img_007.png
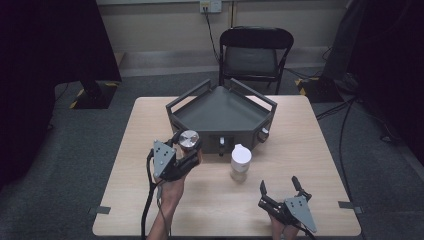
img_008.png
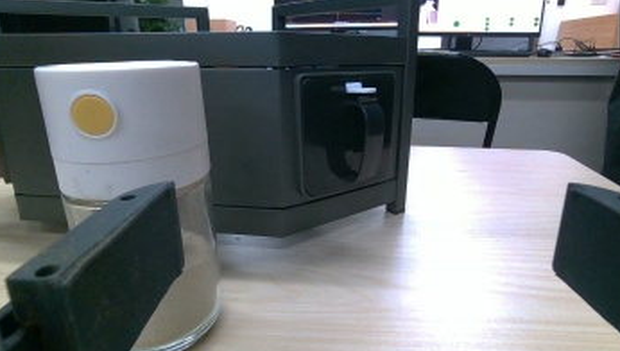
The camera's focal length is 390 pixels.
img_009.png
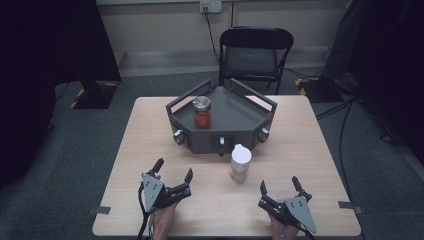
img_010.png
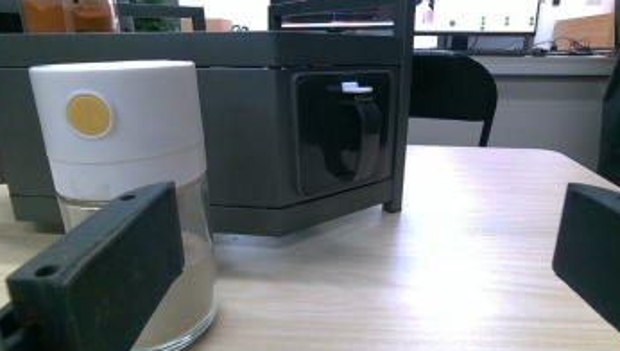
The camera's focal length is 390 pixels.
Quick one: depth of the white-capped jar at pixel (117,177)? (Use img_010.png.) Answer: 16.2 cm
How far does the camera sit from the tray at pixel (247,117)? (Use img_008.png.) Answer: 23.9 cm
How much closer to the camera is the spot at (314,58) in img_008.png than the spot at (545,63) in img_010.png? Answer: 119.4 cm
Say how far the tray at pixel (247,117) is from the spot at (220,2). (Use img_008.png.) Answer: 388.0 cm
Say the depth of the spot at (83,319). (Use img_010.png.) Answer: 6.1 cm
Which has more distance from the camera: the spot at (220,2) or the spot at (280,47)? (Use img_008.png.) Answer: the spot at (220,2)
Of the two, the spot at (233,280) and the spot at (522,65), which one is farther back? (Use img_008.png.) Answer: the spot at (522,65)
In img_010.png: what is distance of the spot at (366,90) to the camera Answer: 24.3 cm
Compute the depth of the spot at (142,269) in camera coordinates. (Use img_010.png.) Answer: 8.0 cm
